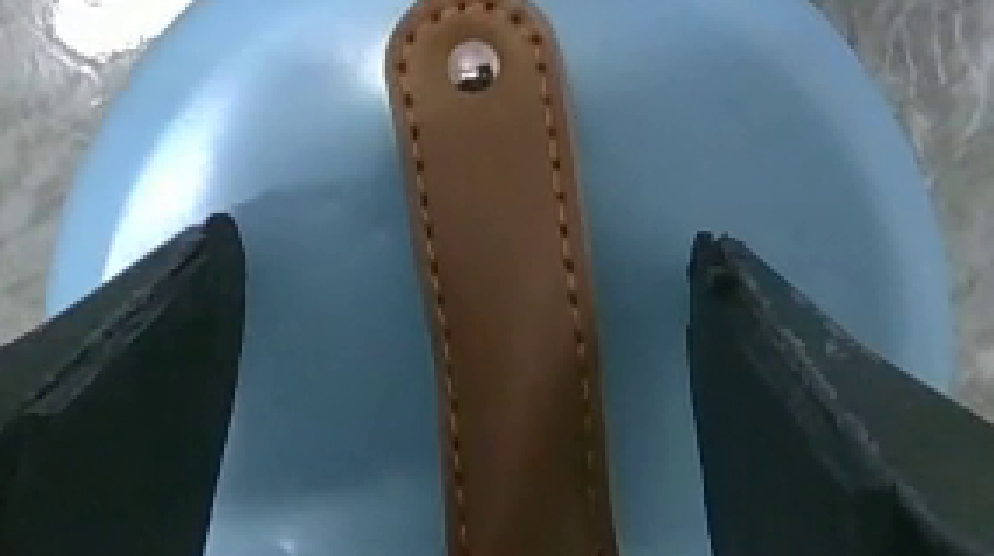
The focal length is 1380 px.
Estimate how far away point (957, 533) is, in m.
0.071
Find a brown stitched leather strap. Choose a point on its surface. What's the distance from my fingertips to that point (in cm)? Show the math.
Where the fingertips would meet: at (462, 262), depth ~ 14.9 cm
Brown stitched leather strap: at (495, 340), depth ~ 14.7 cm
Ahead = object depth - fingertip depth = 14.7 - 14.9 = -0.2 cm
Right of the fingertips ~ 0.4 cm
Down from the fingertips ~ 0.8 cm
Total distance = sqrt(ahead**2 + right**2 + down**2) = sqrt((-0.2)**2 + 0.4**2 + 0.8**2) = 0.9 cm
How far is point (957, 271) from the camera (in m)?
0.322
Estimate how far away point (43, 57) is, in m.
0.315
